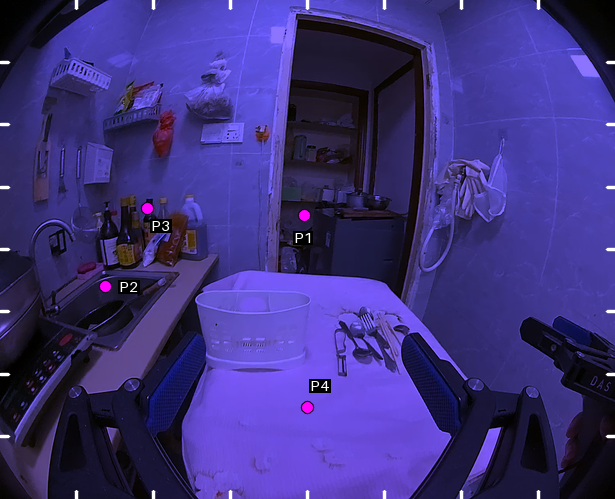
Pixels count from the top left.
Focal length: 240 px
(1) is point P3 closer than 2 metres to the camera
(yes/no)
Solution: Yes
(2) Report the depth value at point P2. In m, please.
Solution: It's about 0.628 metres away.
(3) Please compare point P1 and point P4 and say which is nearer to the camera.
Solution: Point P4 is the nearer one.
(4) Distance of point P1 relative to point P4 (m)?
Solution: They're about 2.085 metres apart.
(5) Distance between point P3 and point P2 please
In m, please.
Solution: Roughly 0.358 metres.
